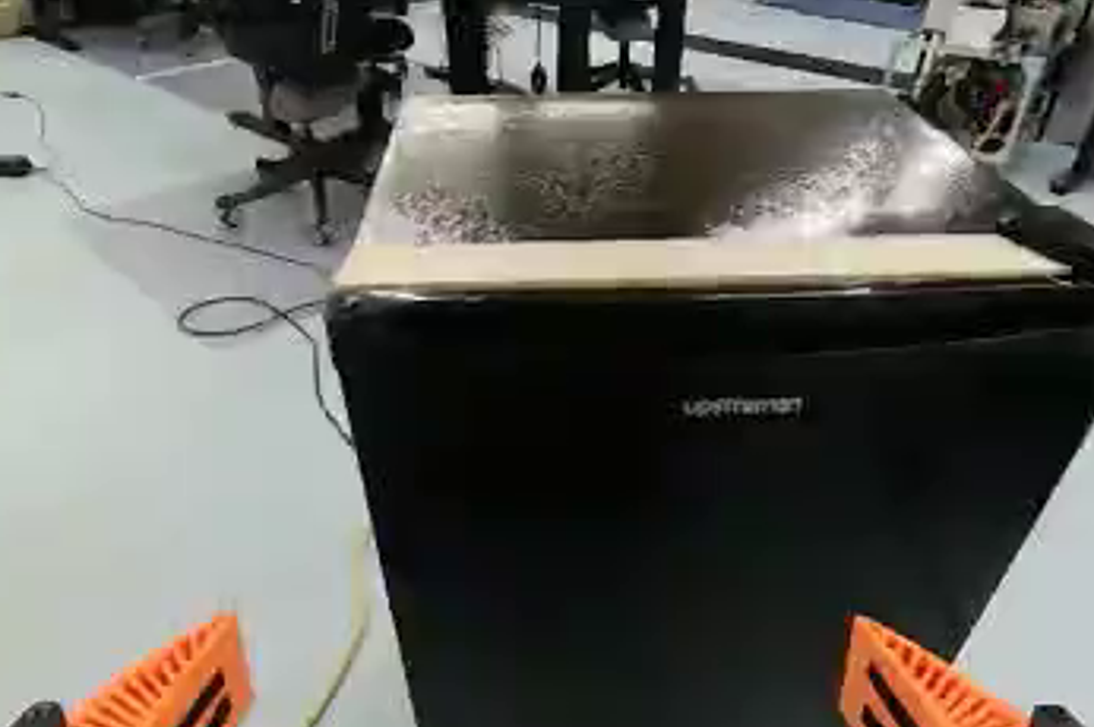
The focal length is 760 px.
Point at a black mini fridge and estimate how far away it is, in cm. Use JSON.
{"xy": [675, 545], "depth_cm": 52.8}
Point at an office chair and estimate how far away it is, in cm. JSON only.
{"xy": [311, 39], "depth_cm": 204.3}
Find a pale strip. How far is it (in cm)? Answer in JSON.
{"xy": [690, 263], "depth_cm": 44.6}
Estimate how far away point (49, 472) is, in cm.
156.8
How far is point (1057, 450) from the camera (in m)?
0.484
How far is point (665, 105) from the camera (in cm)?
69.4
